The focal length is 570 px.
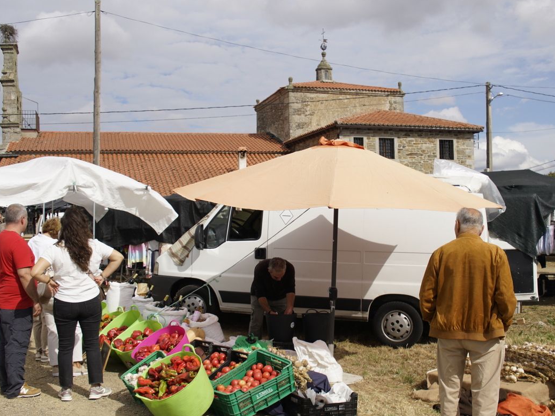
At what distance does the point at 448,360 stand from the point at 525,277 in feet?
14.9

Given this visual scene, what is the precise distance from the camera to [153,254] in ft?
46.7

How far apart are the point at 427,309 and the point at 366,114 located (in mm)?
27585

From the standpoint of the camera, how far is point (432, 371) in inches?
233

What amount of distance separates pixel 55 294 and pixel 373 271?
422 cm

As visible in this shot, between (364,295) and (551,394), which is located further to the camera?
(364,295)

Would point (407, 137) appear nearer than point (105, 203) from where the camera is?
No

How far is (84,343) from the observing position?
17.3ft

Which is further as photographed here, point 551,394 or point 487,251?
point 551,394

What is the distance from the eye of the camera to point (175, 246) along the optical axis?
8888mm

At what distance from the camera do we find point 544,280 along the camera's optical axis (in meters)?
11.5

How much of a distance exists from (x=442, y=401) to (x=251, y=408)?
65.5 inches

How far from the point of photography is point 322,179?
19.1 feet

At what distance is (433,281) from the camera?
4120 mm

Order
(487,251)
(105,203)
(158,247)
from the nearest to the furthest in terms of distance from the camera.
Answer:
(487,251), (105,203), (158,247)

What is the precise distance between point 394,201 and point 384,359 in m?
2.61

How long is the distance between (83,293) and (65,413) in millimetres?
1043

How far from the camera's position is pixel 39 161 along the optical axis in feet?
30.6

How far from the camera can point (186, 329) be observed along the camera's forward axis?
20.8 ft

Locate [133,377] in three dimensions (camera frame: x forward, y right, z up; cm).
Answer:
(505, -126, -149)

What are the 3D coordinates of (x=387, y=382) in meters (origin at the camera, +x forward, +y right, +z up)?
(6.35, 1.24, -1.97)

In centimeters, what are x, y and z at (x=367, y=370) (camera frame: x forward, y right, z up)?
(681, 109, -197)

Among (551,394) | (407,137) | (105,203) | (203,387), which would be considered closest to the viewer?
(203,387)
